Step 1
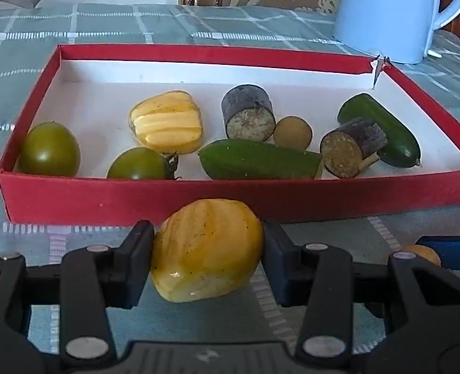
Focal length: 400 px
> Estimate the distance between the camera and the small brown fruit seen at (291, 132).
around 27 centimetres
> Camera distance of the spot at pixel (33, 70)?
around 34 centimetres
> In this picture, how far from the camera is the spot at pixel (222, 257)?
around 13 centimetres
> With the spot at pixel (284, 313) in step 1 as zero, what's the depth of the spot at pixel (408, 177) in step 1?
around 4 centimetres
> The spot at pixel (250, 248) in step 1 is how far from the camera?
around 14 centimetres
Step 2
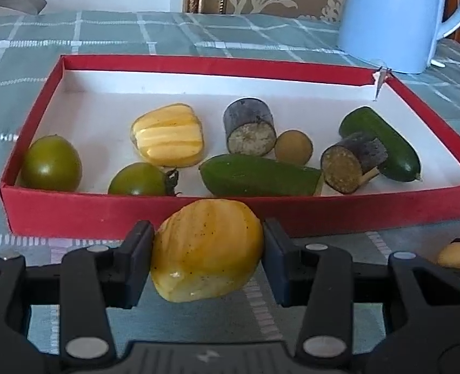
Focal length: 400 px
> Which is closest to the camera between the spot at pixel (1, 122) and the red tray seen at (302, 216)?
the red tray seen at (302, 216)
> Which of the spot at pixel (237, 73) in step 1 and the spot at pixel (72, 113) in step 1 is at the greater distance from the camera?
the spot at pixel (237, 73) in step 1
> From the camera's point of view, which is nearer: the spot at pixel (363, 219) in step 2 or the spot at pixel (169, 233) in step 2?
the spot at pixel (169, 233) in step 2
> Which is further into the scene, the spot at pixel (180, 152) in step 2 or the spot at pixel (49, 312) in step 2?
the spot at pixel (180, 152) in step 2
